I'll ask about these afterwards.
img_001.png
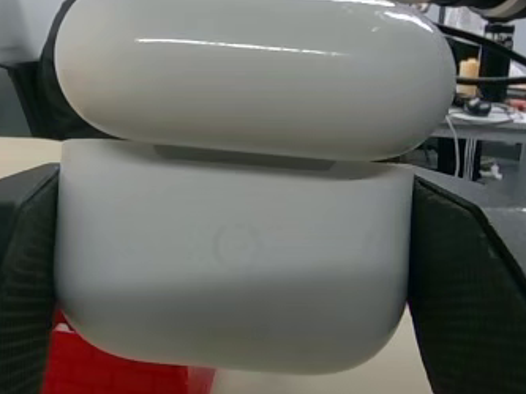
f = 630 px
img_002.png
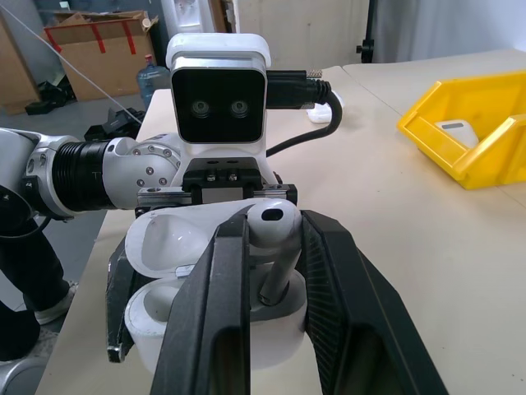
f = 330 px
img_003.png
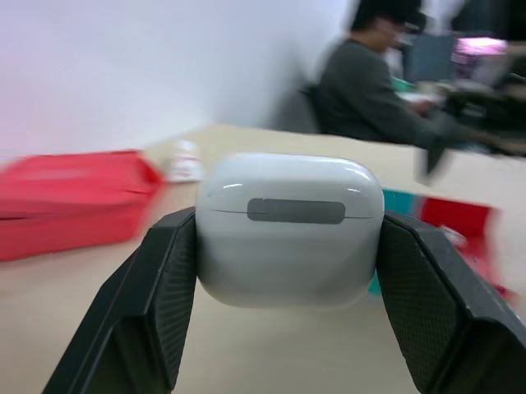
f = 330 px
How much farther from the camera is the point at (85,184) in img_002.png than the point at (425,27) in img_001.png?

14.8 centimeters

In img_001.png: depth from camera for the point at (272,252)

8.3 centimeters

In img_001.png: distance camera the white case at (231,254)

8.3 centimeters

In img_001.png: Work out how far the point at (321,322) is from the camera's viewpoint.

8.4 centimeters

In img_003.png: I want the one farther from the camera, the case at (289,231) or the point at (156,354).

the case at (289,231)

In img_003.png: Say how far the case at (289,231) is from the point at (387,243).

2.7 centimeters

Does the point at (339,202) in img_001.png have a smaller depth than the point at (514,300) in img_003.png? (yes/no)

yes

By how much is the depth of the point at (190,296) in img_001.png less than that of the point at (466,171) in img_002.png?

22.5 centimeters

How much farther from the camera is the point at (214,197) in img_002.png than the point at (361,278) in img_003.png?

6.3 centimeters

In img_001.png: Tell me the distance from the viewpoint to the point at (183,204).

8.3 centimeters

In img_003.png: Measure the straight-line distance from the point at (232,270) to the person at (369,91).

96.2 centimeters

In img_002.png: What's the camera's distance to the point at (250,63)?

13.6 centimeters

